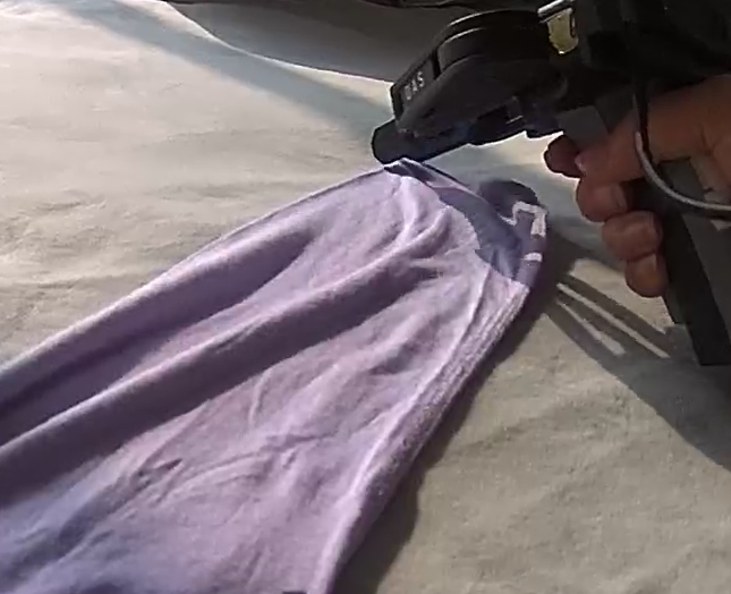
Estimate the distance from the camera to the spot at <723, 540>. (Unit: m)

~0.21 m

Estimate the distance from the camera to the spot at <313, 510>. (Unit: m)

~0.19 m

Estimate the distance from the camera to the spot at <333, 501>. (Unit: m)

~0.20 m

